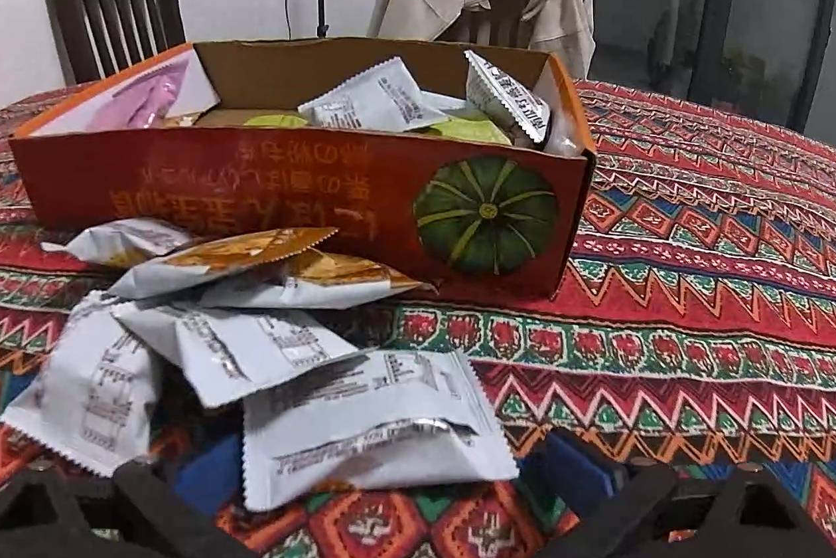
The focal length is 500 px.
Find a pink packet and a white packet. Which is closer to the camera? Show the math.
Pink packet: at (137, 103), depth ≈ 24.8 cm
White packet: at (387, 418), depth ≈ 14.3 cm
Depths: 14.3 < 24.8
Closer: white packet
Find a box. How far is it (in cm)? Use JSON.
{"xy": [468, 218], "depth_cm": 20.0}
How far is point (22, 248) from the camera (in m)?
0.25
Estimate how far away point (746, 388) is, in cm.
17.7
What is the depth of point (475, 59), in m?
0.24
